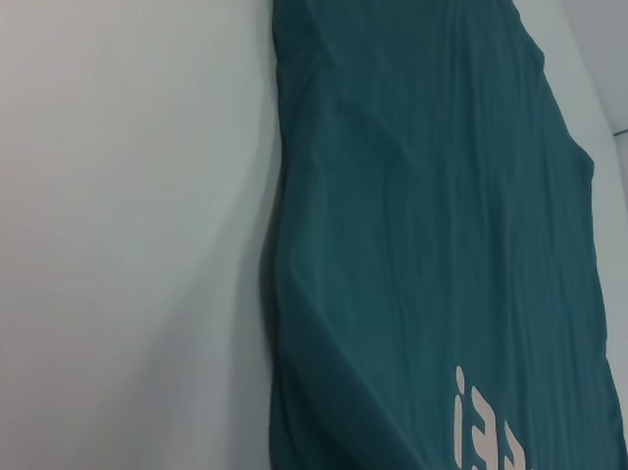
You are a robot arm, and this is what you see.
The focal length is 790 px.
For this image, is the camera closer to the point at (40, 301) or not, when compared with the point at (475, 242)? yes
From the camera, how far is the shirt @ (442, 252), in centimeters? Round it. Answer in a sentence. That's 39 cm.
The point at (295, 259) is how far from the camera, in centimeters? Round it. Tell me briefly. 25 cm from the camera.
